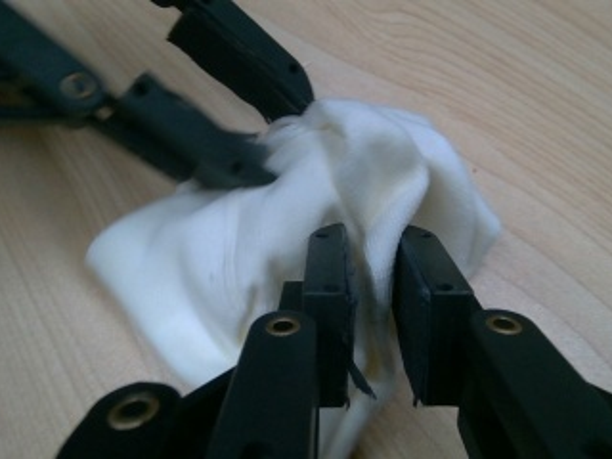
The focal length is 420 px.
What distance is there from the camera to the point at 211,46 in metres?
0.112

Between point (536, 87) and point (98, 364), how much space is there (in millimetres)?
177

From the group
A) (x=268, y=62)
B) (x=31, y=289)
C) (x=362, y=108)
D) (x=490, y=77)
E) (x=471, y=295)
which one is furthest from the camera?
(x=490, y=77)

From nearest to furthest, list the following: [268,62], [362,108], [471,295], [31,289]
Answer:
[471,295], [362,108], [268,62], [31,289]

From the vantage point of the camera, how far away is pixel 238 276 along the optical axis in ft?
0.286

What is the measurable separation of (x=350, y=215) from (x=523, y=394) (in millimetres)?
49

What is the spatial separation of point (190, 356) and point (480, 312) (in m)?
0.061

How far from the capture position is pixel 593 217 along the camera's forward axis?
128 millimetres

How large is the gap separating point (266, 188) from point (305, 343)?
43 millimetres

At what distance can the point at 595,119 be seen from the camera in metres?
0.144

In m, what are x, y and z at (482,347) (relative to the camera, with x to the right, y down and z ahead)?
(0.026, 0.017, 0.059)

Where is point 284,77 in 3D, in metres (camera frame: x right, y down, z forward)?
(-0.006, -0.042, 0.114)

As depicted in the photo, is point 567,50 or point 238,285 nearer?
point 238,285

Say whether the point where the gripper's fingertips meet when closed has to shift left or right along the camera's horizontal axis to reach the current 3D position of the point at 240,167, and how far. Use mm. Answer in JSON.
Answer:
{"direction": "left", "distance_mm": 32}

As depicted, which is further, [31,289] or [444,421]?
[31,289]

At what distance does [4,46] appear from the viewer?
0.270ft

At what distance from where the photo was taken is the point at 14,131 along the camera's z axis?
16.5 cm

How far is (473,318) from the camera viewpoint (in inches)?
2.56

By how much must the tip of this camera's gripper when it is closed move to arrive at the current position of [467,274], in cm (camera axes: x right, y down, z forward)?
(2.9, 0.6, 0.4)

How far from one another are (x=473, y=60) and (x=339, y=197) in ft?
0.371

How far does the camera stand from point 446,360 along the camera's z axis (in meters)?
0.069

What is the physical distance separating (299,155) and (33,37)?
57mm

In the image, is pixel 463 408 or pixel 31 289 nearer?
pixel 463 408

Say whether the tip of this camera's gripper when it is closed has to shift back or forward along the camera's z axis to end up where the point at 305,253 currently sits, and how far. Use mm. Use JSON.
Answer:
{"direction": "back", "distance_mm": 23}

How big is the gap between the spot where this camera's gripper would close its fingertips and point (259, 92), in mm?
55

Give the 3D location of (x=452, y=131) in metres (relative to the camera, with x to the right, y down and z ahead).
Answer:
(0.053, -0.036, 0.147)

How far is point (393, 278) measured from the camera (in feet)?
0.284
